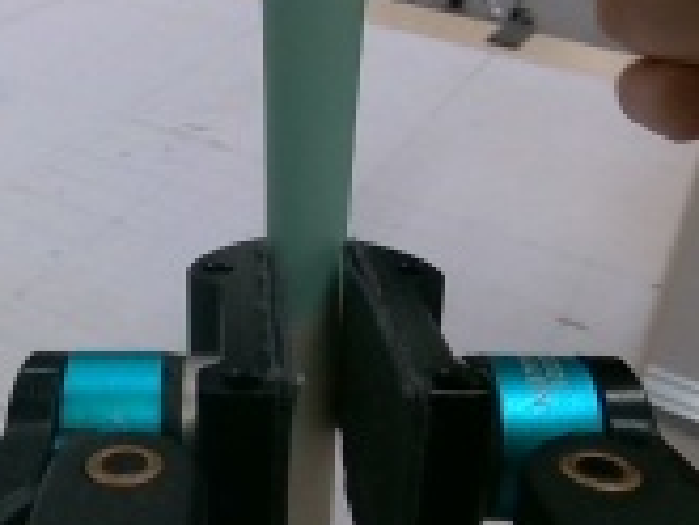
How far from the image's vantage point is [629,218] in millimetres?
405

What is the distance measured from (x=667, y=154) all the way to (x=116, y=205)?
0.263 meters

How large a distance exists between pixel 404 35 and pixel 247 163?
19.2cm

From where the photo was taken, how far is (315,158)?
96mm

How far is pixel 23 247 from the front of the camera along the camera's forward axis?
1.091 ft

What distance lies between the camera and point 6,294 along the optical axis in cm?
30.7

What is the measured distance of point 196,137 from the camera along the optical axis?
42.2cm

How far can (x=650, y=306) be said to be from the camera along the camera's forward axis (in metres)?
0.350

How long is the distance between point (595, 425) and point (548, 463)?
10mm

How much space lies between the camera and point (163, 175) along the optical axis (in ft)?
1.276

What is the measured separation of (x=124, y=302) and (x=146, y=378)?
9.34 inches

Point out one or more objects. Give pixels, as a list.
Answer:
- mint spatula (319, 27)

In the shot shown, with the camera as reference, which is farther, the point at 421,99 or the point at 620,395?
the point at 421,99

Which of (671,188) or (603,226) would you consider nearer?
(603,226)

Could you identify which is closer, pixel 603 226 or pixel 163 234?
pixel 163 234

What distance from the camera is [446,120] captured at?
1.529ft

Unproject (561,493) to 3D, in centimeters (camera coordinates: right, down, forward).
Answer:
(1.5, 1.7, 7.1)

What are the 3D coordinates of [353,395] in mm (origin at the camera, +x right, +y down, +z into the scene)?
(0, 14, 97)
